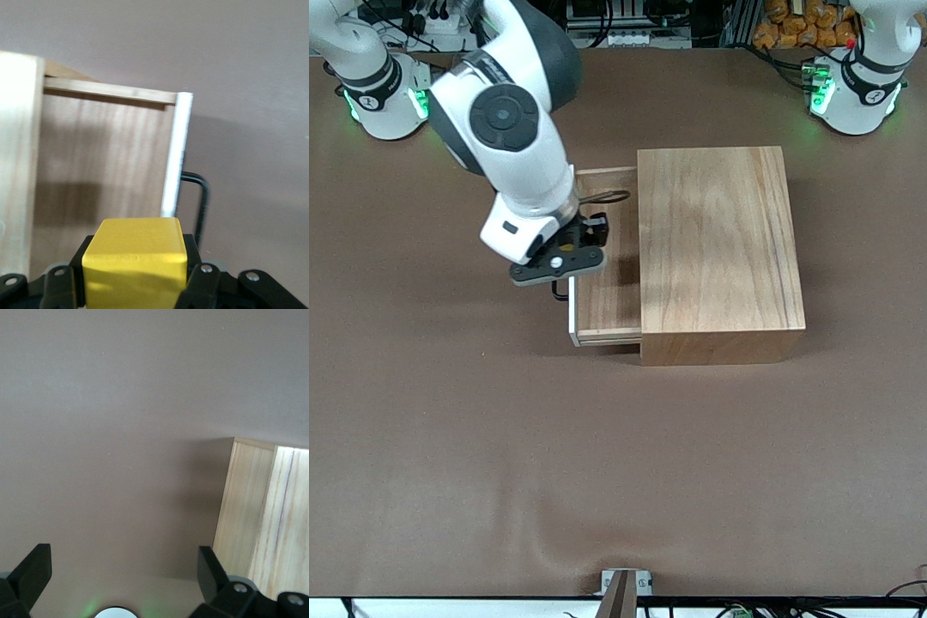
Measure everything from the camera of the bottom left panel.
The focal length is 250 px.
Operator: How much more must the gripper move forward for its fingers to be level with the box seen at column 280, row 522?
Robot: About 27.4 centimeters.
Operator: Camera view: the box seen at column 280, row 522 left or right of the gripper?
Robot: Right.
